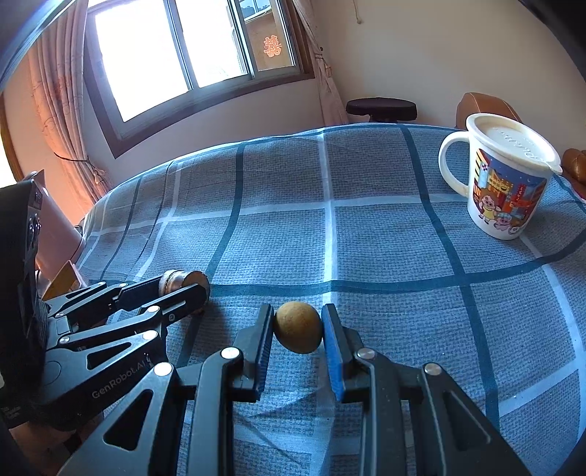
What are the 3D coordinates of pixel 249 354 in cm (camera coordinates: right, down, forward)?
(-1.8, 3.9, 7.8)

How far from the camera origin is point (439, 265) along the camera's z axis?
0.149m

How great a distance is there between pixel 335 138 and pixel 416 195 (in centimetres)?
11.2

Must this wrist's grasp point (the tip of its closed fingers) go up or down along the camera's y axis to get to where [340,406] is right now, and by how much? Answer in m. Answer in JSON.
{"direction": "down", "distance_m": 0.043}

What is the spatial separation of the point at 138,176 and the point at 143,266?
0.704ft

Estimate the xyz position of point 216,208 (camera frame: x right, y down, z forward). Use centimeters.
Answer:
(-9.6, -5.3, 25.7)

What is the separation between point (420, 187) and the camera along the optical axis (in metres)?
0.206

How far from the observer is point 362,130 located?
0.742 feet

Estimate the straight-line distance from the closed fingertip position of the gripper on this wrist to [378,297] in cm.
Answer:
5.7

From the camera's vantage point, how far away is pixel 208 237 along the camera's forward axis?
22.8 centimetres

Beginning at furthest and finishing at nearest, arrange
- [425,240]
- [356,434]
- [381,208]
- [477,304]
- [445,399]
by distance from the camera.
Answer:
[381,208]
[425,240]
[477,304]
[356,434]
[445,399]

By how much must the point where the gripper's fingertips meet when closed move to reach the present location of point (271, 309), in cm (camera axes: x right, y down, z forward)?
(-1.3, -0.6, -1.5)

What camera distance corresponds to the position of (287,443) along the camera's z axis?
86mm

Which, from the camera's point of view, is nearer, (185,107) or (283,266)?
(283,266)

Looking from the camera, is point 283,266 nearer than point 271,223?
Yes

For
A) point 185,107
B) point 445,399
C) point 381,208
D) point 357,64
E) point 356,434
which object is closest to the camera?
point 445,399

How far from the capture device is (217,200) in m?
0.261

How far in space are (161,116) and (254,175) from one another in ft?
3.872

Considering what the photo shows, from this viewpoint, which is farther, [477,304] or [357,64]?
[357,64]

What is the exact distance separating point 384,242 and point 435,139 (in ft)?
0.516

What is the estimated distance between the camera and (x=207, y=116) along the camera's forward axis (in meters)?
1.116

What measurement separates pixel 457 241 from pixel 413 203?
64 millimetres

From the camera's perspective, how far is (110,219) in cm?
30.6

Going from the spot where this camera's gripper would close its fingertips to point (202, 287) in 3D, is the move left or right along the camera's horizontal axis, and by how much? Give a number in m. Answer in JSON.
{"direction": "left", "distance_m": 0.068}

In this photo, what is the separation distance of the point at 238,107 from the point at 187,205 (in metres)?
1.358

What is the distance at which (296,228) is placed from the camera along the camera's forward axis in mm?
214

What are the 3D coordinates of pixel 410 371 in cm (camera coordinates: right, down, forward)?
(4.3, 4.4, 6.7)
